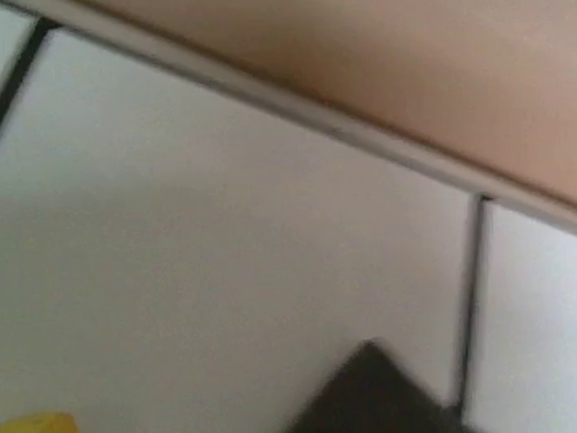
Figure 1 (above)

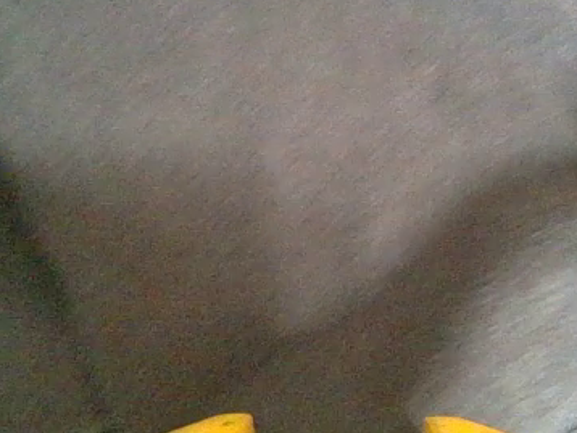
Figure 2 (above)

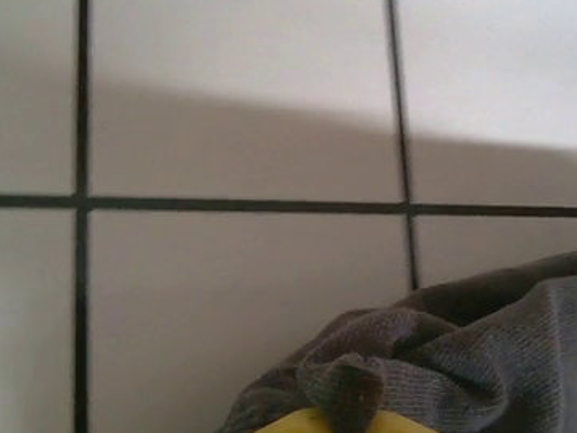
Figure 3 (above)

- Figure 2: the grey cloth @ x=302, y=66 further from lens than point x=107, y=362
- yes
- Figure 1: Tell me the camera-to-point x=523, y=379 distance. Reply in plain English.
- From where the picture was taken, point x=523, y=379 is about 0.132 m away.
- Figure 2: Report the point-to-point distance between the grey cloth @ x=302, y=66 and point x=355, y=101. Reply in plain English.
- Measured point to point, the grey cloth @ x=302, y=66 and point x=355, y=101 are 0.013 m apart.
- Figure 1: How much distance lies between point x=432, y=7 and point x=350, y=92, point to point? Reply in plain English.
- The vector from point x=432, y=7 to point x=350, y=92 has a length of 0.028 m.
